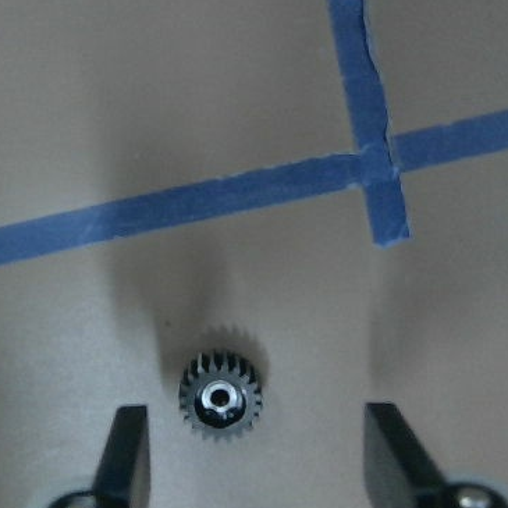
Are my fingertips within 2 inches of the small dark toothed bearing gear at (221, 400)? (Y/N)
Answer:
Y
